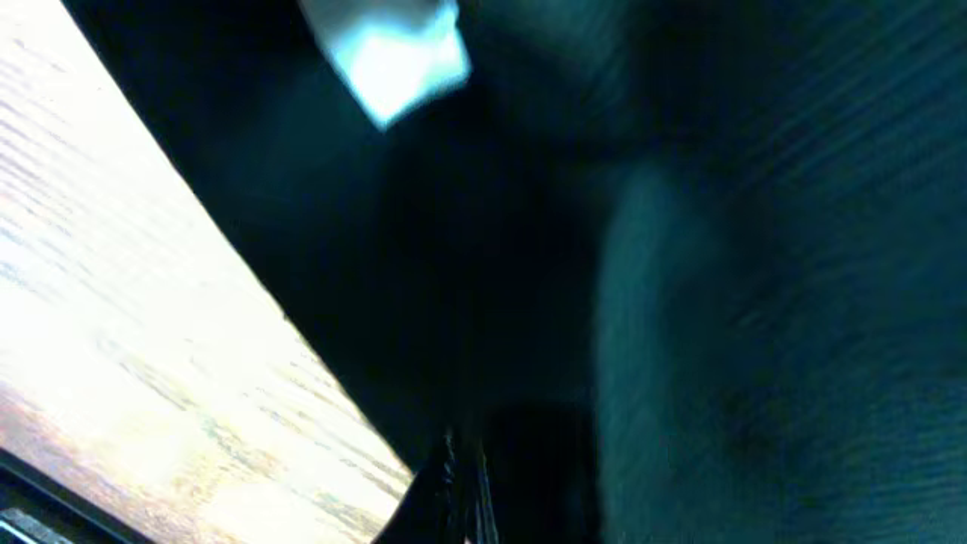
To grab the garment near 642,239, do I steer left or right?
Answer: For the garment near 642,239, it's right.
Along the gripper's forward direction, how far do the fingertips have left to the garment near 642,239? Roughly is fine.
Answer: Still 6 cm.
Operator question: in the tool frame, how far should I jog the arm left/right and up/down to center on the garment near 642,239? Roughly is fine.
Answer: Go 5 cm to the right and 2 cm up.
